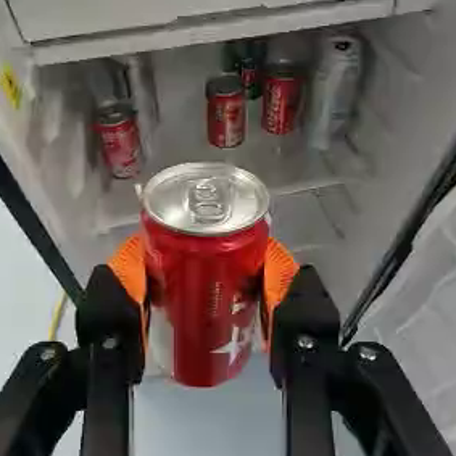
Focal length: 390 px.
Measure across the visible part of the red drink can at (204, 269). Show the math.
Actual size ≈ 11.8 cm
Endpoints: (204, 163), (204, 385)
Size in the image = 385 − 163 = 222 px
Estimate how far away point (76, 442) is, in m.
0.68
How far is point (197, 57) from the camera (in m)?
0.57
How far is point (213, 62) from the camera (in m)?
0.58
